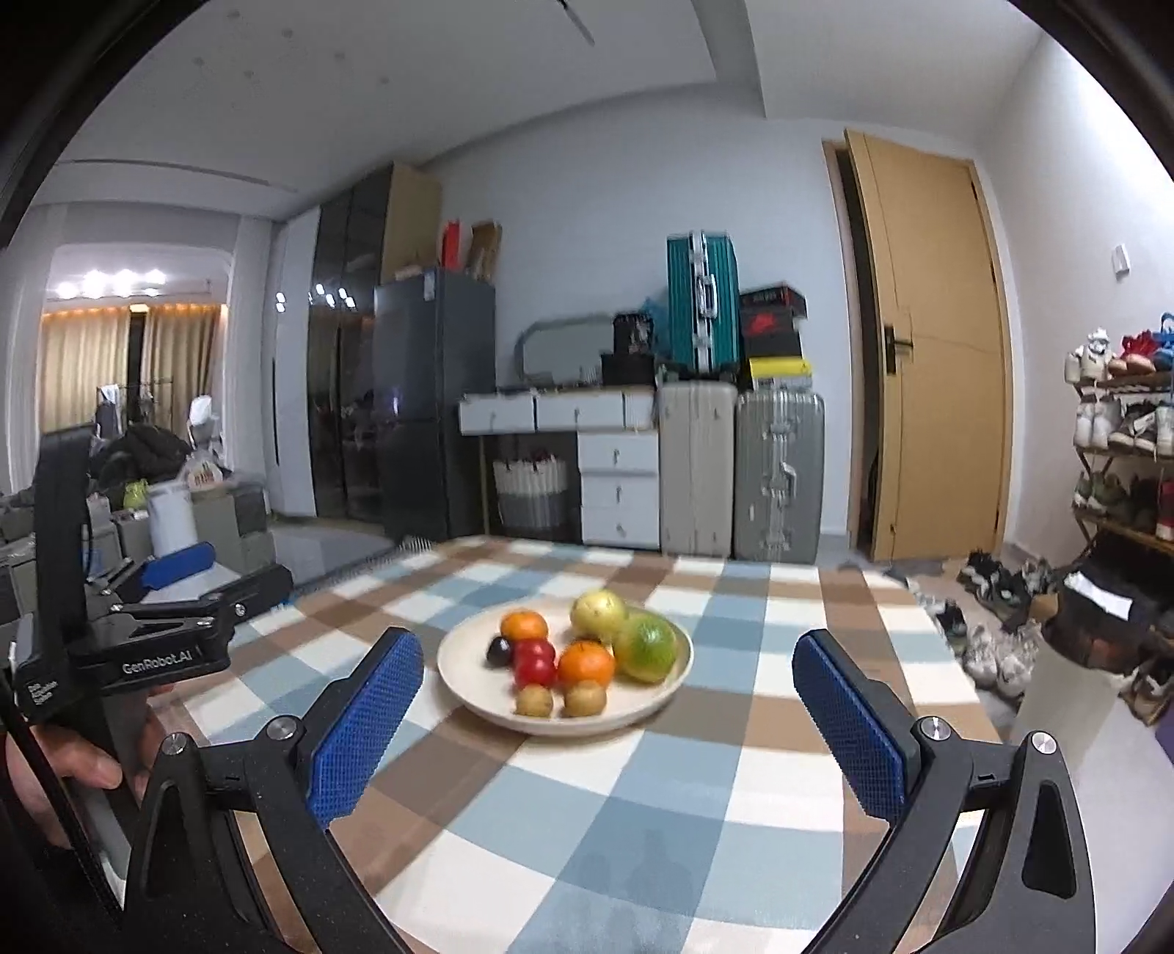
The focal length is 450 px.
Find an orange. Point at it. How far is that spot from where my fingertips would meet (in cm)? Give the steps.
Where the fingertips would meet: pixel (612, 632), depth ≈ 12.9 cm
Orange: pixel (523, 626), depth ≈ 36.4 cm
Forward = object depth - fingertip depth = 36.4 - 12.9 = 23.5 cm
Right of the fingertips ≈ -7.2 cm
Down from the fingertips ≈ 6.2 cm
Total distance = √(forward² + right² + down²) = √(23.5² + (-7.2)² + 6.2²) = 25.3 cm
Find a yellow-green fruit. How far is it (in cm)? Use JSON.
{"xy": [599, 615], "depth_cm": 37.0}
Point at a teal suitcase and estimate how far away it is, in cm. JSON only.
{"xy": [703, 301], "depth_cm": 166.0}
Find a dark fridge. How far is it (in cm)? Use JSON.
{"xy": [434, 403], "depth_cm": 209.7}
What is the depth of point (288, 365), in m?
2.558
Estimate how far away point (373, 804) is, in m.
0.188
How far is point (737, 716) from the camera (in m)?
0.284
